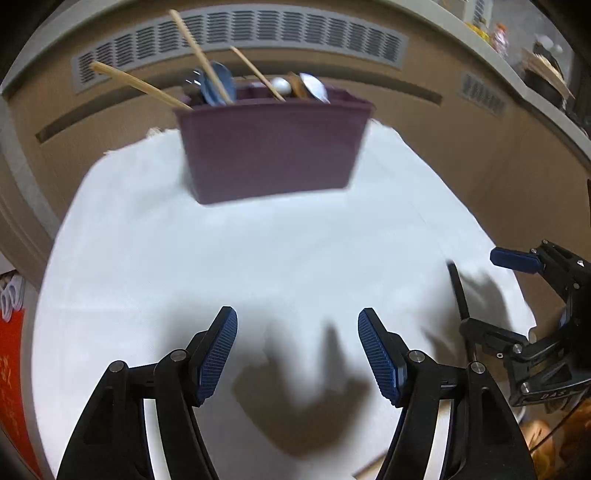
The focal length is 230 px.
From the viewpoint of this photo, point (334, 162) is 225 millimeters away.
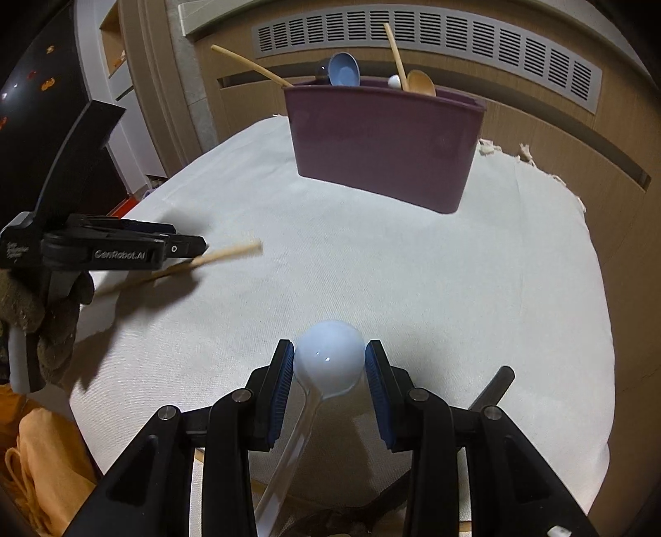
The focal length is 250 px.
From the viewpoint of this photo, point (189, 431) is 60 millimeters away.
